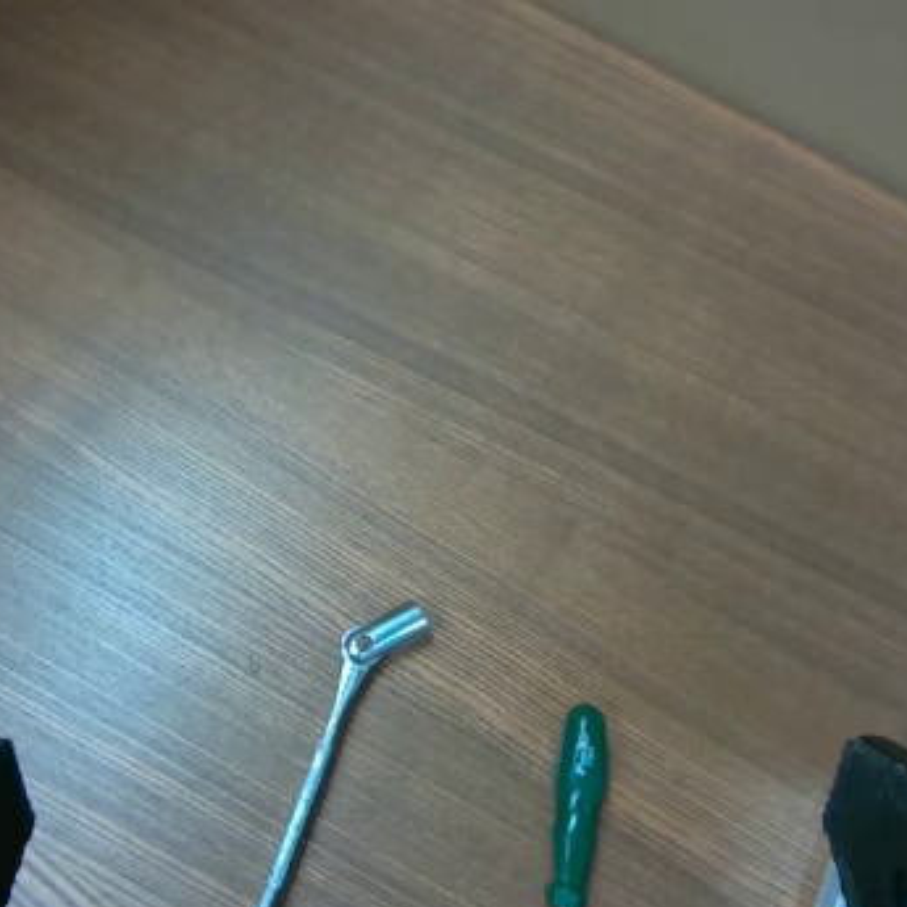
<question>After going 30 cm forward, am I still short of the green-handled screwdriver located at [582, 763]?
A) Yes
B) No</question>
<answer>B</answer>
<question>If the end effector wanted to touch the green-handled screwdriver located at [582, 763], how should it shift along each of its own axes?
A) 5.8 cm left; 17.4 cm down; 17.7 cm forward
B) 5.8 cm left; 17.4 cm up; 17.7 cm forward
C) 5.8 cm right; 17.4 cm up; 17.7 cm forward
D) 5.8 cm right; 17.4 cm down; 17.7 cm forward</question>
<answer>D</answer>
